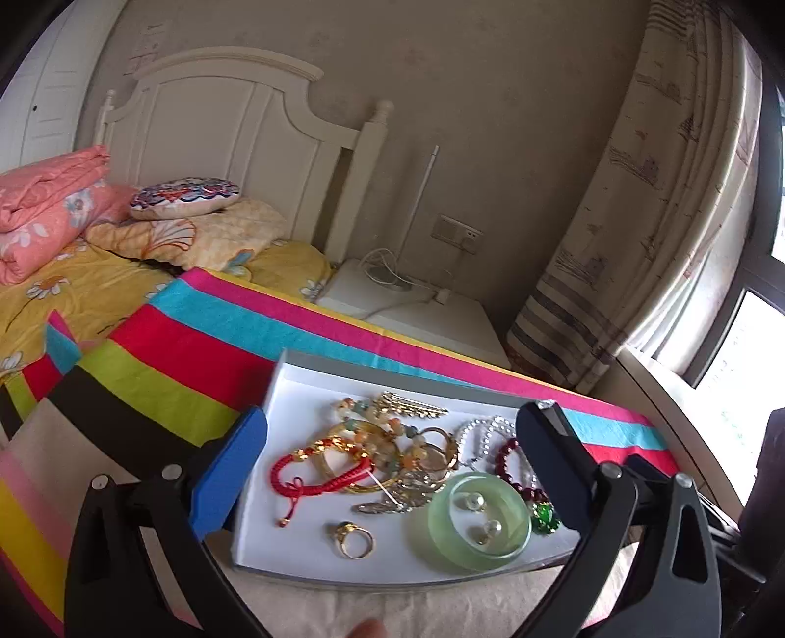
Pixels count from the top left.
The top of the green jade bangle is 2.4cm above the tabletop.
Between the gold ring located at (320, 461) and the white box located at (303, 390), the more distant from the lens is the white box.
